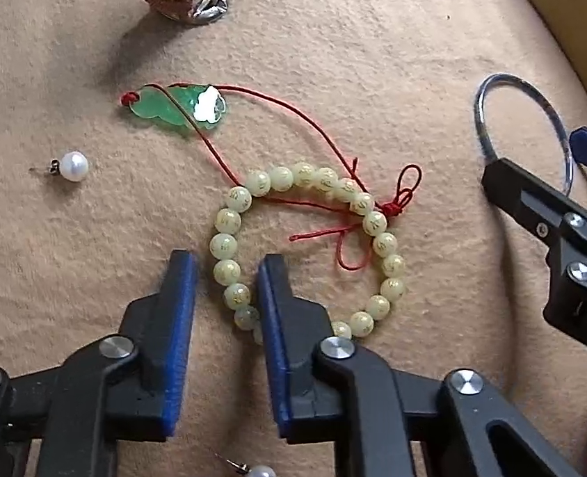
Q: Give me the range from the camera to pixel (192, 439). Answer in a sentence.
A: The distance between the lens and pixel (192, 439) is 0.110 meters.
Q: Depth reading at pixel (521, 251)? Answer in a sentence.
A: In camera coordinates, pixel (521, 251) has a depth of 0.162 meters.
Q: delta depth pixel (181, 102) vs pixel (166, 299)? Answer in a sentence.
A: The difference in camera distance, pixel (181, 102) minus pixel (166, 299), is 0.037 meters.
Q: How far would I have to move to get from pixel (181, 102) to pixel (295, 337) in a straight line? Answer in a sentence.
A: The vector from pixel (181, 102) to pixel (295, 337) has a length of 0.087 meters.
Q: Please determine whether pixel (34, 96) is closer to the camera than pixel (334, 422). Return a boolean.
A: False
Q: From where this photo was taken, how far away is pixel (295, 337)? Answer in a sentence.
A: The distance between the lens and pixel (295, 337) is 0.090 meters.
